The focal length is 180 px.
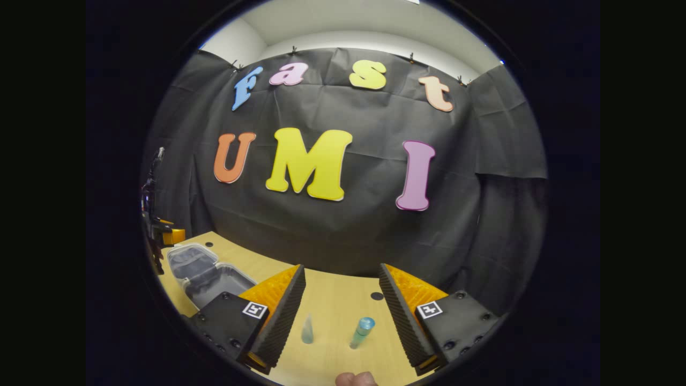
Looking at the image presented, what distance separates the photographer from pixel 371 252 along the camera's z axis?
76.8 cm

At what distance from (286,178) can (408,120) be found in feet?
2.057

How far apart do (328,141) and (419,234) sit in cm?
61.4

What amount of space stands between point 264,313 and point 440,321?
0.084m

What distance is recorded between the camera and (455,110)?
0.624 meters

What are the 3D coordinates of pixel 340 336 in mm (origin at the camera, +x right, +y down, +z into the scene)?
(-1, 430, 391)

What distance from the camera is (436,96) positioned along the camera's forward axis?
0.623m

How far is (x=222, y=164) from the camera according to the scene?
71.4cm

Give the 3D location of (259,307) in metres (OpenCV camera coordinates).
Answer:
(-0.041, 0.057, 0.069)

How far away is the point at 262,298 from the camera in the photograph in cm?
8.6

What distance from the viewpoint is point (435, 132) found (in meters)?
0.651

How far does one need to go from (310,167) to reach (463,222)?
771mm

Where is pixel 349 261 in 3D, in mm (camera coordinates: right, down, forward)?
(41, 273, 791)

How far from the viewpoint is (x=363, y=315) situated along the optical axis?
19.88 inches

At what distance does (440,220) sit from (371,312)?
0.536 meters

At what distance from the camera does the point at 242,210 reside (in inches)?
30.95

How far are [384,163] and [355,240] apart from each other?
0.395m

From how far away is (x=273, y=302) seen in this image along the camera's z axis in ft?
0.275
